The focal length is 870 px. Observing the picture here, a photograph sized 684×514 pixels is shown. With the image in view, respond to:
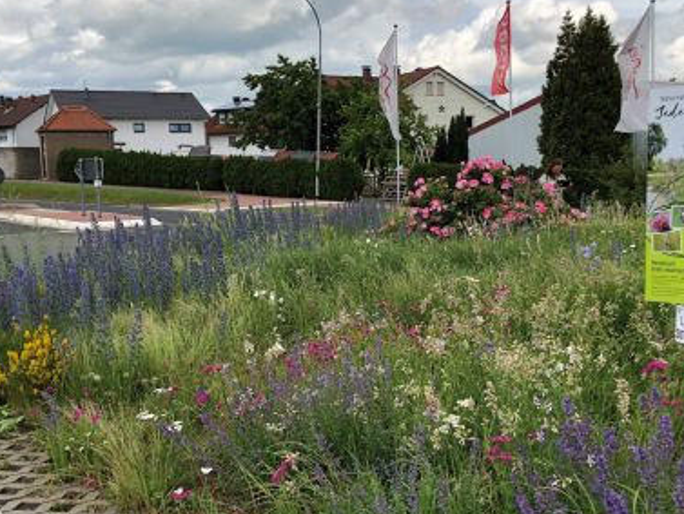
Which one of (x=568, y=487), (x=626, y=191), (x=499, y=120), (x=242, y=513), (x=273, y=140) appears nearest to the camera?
(x=568, y=487)

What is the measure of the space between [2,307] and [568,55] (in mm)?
23014

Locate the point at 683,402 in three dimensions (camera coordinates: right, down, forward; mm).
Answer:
(1406, 598, 3556)

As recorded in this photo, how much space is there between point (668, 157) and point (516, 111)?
38.8 meters

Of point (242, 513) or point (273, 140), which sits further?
point (273, 140)

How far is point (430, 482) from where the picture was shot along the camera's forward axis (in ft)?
9.91

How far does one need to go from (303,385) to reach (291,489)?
2.39ft

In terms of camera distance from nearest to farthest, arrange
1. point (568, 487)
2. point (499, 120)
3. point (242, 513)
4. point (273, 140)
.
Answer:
point (568, 487) → point (242, 513) → point (499, 120) → point (273, 140)

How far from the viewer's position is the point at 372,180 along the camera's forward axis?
41698mm

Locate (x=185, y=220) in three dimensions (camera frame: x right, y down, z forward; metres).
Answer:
(-1.80, -0.42, 10.14)

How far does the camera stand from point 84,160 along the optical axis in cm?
2711

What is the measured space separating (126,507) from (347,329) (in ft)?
6.18

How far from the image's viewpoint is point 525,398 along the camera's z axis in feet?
11.5

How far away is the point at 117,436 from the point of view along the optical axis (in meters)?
4.18

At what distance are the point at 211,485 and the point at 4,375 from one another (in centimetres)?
218

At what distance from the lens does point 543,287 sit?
567 centimetres

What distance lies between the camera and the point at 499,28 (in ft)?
117

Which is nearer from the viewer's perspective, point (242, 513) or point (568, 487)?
point (568, 487)

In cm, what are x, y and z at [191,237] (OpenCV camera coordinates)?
(-161, -21, 938)

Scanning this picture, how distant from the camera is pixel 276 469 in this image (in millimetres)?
3592

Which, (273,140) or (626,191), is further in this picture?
(273,140)

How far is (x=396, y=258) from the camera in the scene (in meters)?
7.64

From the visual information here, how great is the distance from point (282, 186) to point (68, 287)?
33617mm
